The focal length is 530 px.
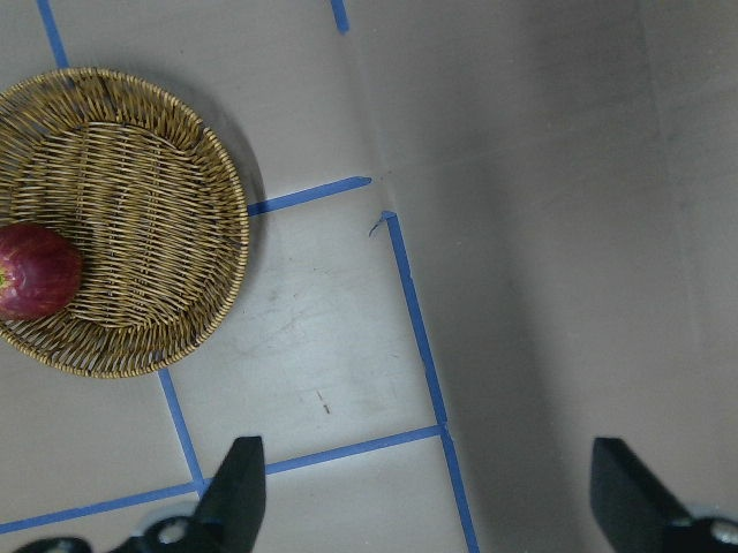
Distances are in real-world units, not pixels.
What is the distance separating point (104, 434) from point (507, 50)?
49.9 cm

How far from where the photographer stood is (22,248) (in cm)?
40.5

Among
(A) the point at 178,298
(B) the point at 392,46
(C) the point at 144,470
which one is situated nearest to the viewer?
(B) the point at 392,46

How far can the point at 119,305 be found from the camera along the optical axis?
0.476 m

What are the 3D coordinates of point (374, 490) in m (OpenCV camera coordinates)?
(0.000, 0.202, 0.502)

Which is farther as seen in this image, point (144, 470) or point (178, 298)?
point (144, 470)

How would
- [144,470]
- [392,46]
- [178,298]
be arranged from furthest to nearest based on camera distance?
1. [144,470]
2. [178,298]
3. [392,46]

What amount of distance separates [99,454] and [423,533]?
316mm

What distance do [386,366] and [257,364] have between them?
0.118m

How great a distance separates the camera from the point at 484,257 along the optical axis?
0.467 metres

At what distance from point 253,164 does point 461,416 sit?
293mm

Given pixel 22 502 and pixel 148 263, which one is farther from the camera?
pixel 22 502

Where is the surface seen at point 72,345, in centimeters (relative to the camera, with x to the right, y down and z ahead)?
(-26.4, 6.1, 46.5)

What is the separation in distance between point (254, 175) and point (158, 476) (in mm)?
298

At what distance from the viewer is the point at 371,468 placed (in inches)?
19.63

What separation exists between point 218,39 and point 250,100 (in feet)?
0.183

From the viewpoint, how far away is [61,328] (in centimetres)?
46.9

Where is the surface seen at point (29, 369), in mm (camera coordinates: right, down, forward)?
(-319, 87, 491)

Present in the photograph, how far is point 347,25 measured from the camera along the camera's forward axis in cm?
44.2

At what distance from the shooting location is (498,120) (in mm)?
450

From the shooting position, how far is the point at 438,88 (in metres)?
0.447

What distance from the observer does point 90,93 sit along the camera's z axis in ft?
1.408

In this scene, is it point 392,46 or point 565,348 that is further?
point 565,348
